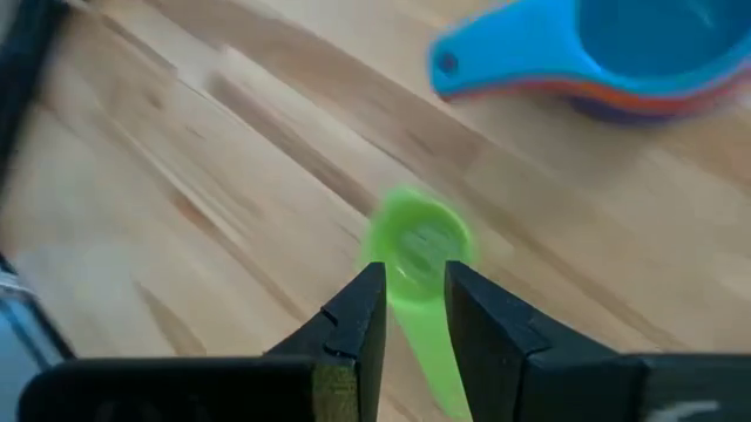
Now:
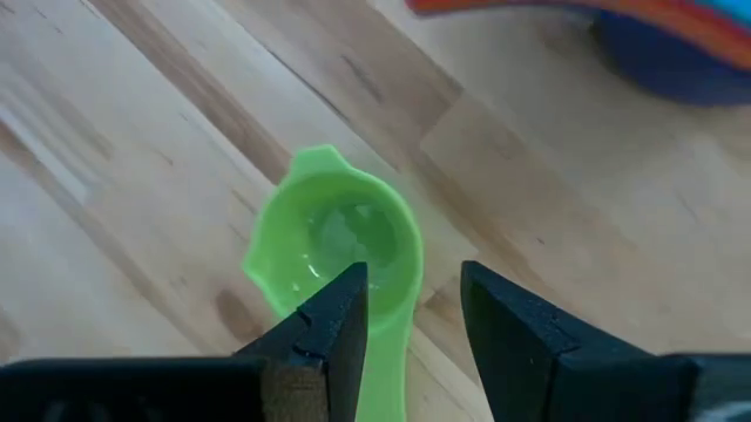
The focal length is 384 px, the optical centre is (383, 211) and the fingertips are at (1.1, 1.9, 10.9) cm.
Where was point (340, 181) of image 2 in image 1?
[414, 206]
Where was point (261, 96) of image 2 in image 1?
[353, 162]
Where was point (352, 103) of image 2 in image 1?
[413, 158]
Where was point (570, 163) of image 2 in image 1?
[571, 179]
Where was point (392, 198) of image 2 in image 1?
[449, 217]
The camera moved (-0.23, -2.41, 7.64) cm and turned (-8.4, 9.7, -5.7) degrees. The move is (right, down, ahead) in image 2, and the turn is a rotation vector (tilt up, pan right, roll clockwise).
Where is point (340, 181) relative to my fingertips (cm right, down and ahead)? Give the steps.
Same point in image 1: (414, 206)
Lens distortion: small
With the camera's turn undone = (414, 206) rotated by (8.4, -9.7, 5.7) degrees = (352, 149)
Parallax in y = 149 - 181 = -32 px
Pixels from centre = 149 - 211 = -62 px
Depth = (focal length * move down - pixels from centre * move ahead) / parallax = (384 * (-2.41) - (-62) * 7.64) / (-32) = (-925.44 - (-473.68)) / (-32) = -451.76 / (-32) = 14.1 cm
Right of the camera = (x - centre x) * depth / focal length = (340 - 383) * 14.1 / 384 = -1.6 cm
Down from the camera = (y - centre y) * depth / focal length = (181 - 211) * 14.1 / 384 = -1.1 cm
Offset = (right, down, depth) - fingertips = (-1.6, -1.1, 14.1) - (1.1, 1.9, 10.9) = (-2.7, -3.0, 3.2) cm
Between the fingers? no
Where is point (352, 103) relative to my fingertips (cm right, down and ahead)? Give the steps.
Same point in image 1: (413, 158)
Lens distortion: small
With the camera's turn undone = (413, 158) rotated by (8.4, -9.7, 5.7) degrees = (356, 99)
Parallax in x = 356 - 352 = 4 px, too small to triangulate
Depth by eye ≈ 16.8 cm
Right of the camera = (x - centre x) * depth / focal length = (352 - 383) * 16.8 / 384 = -1.4 cm
Down from the camera = (y - centre y) * depth / focal length = (103 - 211) * 16.8 / 384 = -4.7 cm
Offset = (right, down, depth) - fingertips = (-1.4, -4.7, 16.8) - (1.1, 1.9, 10.9) = (-2.5, -6.6, 5.9) cm
Between the fingers? no
